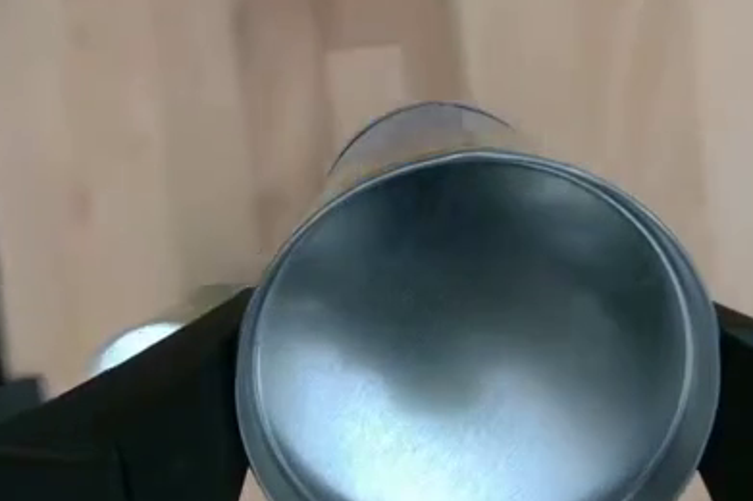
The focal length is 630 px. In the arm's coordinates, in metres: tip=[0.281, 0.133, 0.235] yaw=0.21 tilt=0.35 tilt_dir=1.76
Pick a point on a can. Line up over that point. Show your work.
Can: pixel (478, 367)
Going straight down, the gripper lands at: (471, 312)
Error right in the image: about -0.001 m
Error up in the image: about -0.003 m
Image right, in the arm's axes = (cos(yaw), sin(yaw)) = (cos(0.21), sin(0.21)) = (0.978, 0.208)
Image up, in the arm's axes = (-sin(yaw), cos(yaw)) = (-0.208, 0.978)
Move = error right * image right + error up * image up = -0.001 * (0.978, 0.208) + (-0.003) * (-0.208, 0.978) = (0.000, -0.003) m
New position = tip + move = (0.281, 0.133) + (0.000, -0.003) = (0.281, 0.130) m
Distance to move = sqrt(0.000^2 + (-0.003)^2) = 0.003 m
Lined up before the move (within 0.02 m)? 0.003 < 0.02, so yes
